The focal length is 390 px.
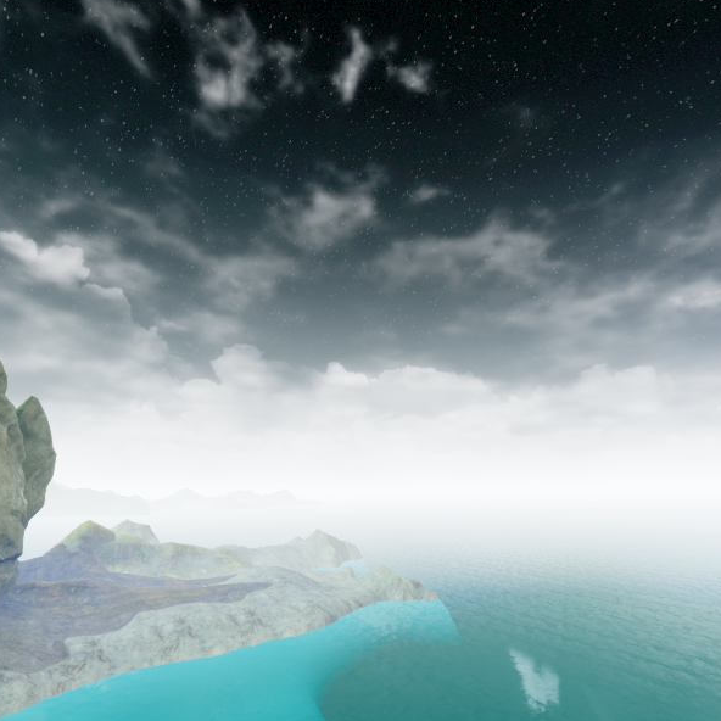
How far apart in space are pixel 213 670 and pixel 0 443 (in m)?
33.6

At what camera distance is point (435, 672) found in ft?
164

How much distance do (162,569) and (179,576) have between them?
13.0ft

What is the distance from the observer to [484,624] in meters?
76.5

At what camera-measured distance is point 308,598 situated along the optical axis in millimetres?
51194

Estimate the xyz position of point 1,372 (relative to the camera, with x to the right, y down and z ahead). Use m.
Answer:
(-45.52, 1.51, 50.05)

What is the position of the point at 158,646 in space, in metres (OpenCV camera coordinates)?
(-19.51, 27.74, 38.52)

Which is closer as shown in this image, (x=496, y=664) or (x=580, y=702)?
(x=580, y=702)

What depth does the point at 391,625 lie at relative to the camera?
54.9 meters

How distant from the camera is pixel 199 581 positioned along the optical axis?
60183 millimetres

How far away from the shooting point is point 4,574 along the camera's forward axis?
3785cm

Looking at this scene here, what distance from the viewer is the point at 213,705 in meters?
32.9

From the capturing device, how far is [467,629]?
76.2 metres

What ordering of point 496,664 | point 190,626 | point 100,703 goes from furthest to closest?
point 496,664
point 190,626
point 100,703

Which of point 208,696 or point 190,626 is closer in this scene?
point 208,696

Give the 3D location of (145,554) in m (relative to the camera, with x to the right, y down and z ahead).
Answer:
(-35.70, 32.39, 65.84)

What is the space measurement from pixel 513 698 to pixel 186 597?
40.6 m

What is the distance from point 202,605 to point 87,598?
13.8m

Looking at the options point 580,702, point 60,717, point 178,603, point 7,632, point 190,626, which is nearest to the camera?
point 60,717

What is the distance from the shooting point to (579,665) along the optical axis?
58.6 m

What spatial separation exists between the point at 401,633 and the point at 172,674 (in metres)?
30.5

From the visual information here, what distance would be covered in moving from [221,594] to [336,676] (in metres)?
16.7
